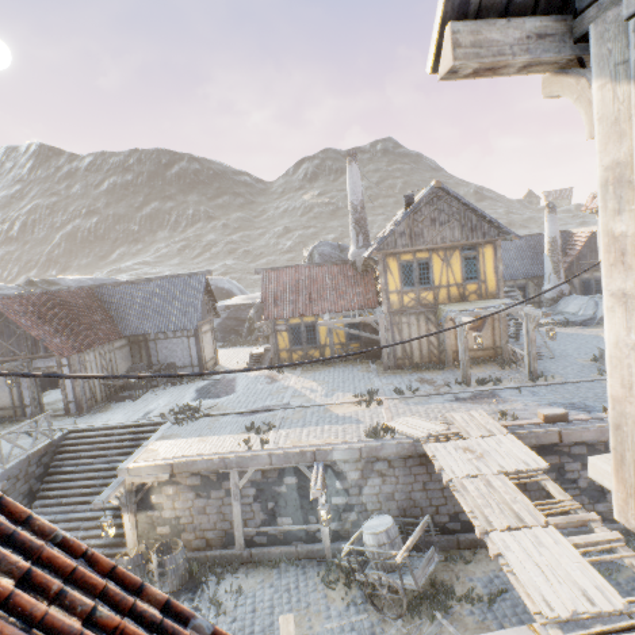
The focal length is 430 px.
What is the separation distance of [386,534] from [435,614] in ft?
6.64

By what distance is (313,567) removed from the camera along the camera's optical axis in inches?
525

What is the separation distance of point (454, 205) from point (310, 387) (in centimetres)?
1106

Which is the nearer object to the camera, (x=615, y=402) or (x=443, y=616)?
(x=615, y=402)

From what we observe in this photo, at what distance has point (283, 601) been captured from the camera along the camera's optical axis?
1215 centimetres

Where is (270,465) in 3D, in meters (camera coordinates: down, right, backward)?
(4.66, -1.52, -13.85)

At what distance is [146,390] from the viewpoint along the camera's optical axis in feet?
75.8

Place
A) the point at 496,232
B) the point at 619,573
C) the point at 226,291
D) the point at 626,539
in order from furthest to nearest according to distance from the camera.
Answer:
the point at 226,291, the point at 496,232, the point at 626,539, the point at 619,573

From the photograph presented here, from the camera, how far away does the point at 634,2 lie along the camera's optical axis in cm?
211

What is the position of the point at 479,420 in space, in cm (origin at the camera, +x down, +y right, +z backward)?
(328, 518, -1399)

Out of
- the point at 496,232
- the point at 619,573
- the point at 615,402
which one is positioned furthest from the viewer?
the point at 496,232

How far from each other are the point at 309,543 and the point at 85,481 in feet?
30.0

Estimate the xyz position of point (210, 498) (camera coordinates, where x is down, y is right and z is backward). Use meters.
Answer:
(5.86, -3.47, -14.15)

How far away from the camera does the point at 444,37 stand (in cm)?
267

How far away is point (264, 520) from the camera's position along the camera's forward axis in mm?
13995

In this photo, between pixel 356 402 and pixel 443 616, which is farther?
pixel 356 402

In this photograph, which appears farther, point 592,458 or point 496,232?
point 496,232

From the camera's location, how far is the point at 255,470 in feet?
46.2

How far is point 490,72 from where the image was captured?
2790 millimetres

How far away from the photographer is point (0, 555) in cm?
255

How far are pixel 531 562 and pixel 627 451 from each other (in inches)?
252

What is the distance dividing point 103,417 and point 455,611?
52.3ft

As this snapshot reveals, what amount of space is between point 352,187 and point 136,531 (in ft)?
66.6
